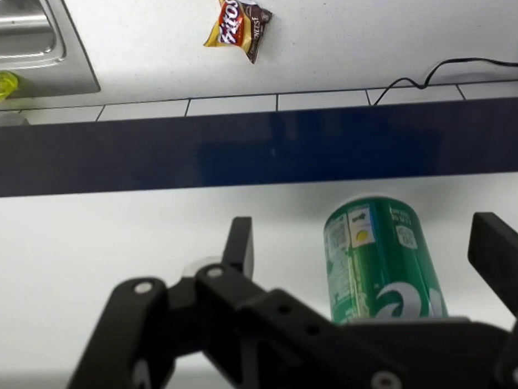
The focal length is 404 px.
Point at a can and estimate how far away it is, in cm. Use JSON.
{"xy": [378, 256], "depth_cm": 19.7}
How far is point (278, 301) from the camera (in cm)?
9.3
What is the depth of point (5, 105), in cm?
94.8
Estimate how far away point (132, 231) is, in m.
0.250
